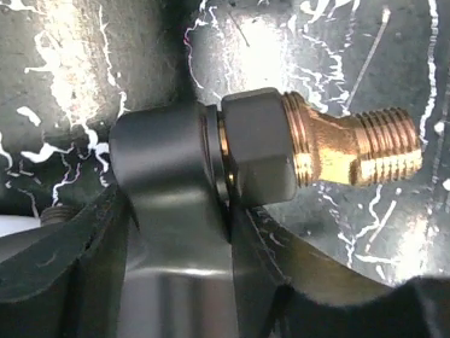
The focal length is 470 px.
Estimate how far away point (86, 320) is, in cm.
8.3
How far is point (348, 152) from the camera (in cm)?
12.3
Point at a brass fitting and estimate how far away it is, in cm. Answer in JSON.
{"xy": [372, 146], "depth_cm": 12.3}
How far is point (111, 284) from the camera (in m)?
0.109
